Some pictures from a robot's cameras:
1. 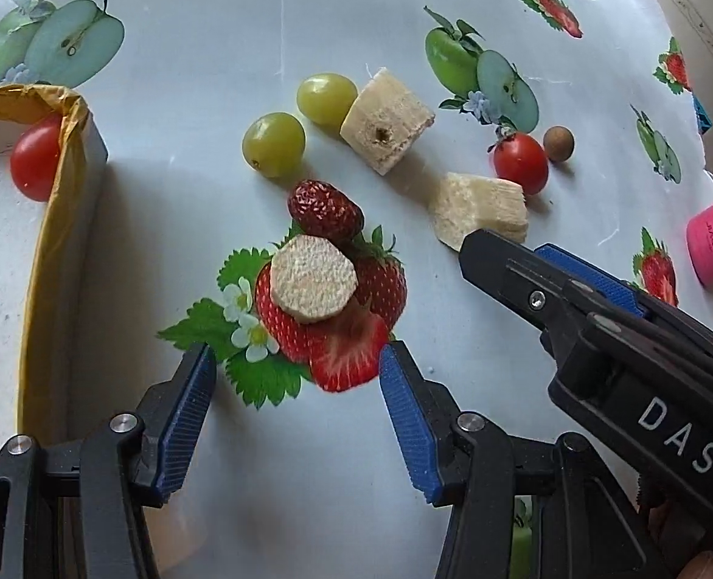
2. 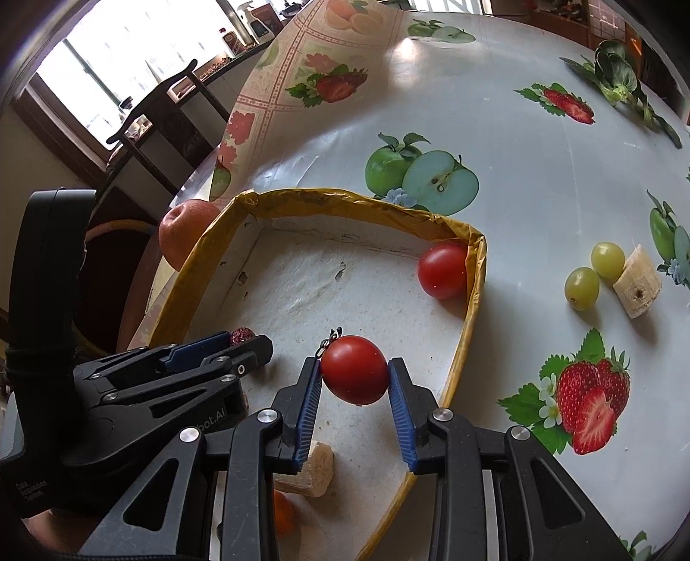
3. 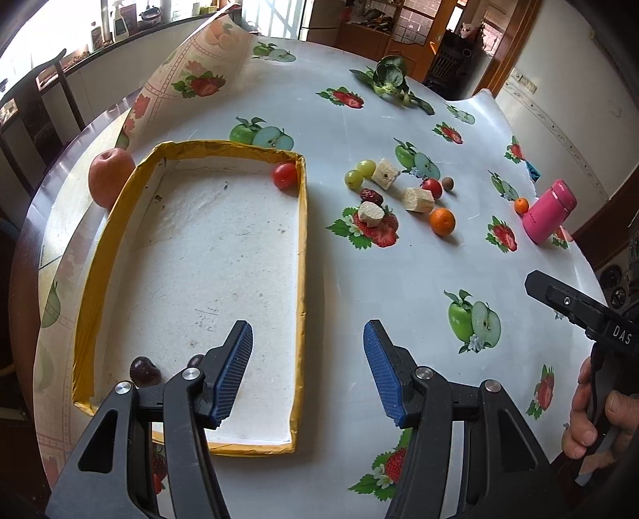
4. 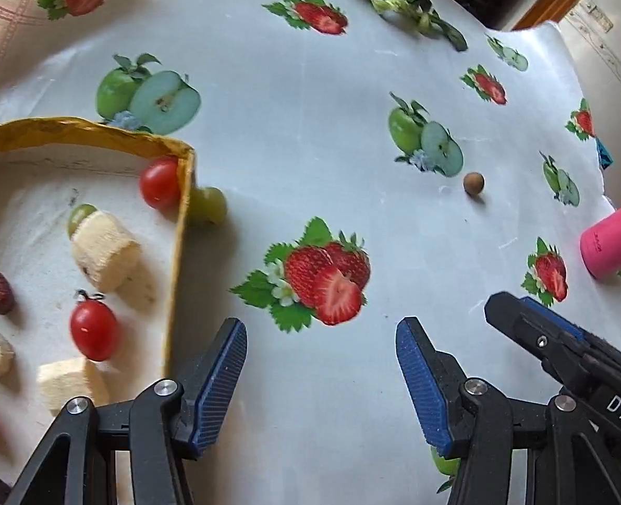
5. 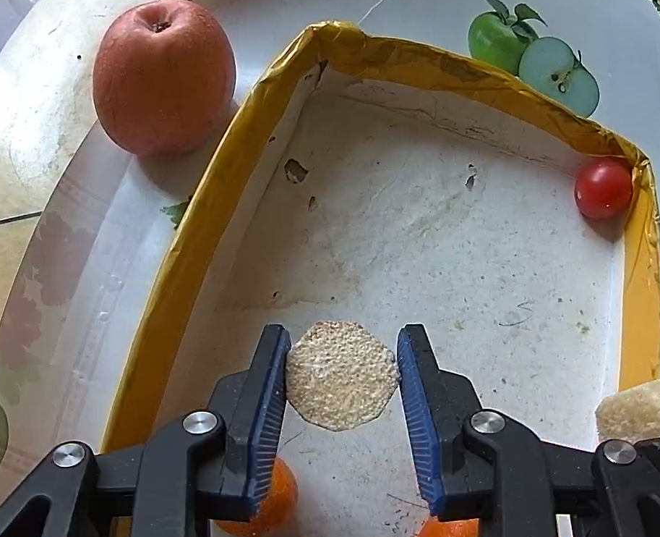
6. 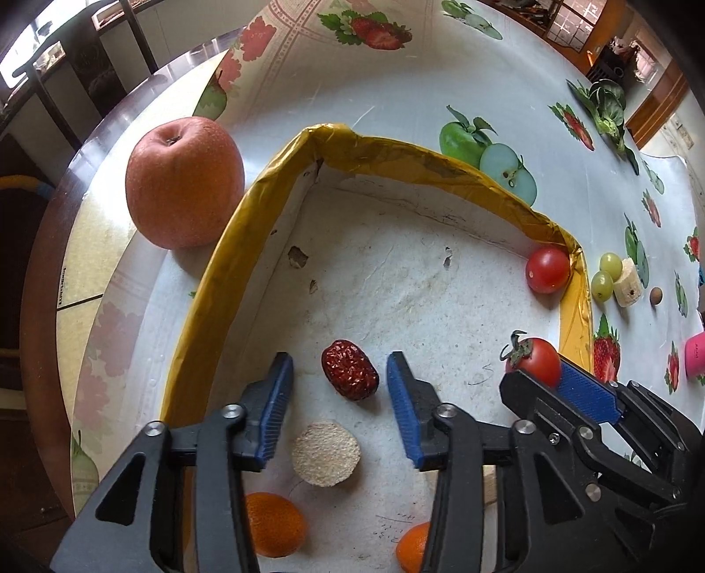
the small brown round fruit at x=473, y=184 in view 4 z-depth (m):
0.27
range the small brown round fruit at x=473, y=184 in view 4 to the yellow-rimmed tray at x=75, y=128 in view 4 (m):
0.33
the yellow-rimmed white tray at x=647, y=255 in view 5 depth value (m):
0.17
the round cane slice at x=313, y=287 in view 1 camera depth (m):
0.12
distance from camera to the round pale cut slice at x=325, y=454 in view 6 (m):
0.10
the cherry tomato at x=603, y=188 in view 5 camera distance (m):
0.18
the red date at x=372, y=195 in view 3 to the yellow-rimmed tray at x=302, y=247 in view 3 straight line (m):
0.13
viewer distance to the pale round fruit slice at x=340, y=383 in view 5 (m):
0.11
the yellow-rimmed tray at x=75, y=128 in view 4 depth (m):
0.15
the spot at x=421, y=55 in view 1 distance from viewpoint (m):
0.18
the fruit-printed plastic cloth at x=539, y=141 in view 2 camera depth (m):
0.15
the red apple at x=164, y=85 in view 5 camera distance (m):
0.16
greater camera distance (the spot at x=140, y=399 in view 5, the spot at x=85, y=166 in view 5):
spot at x=85, y=166 in view 5
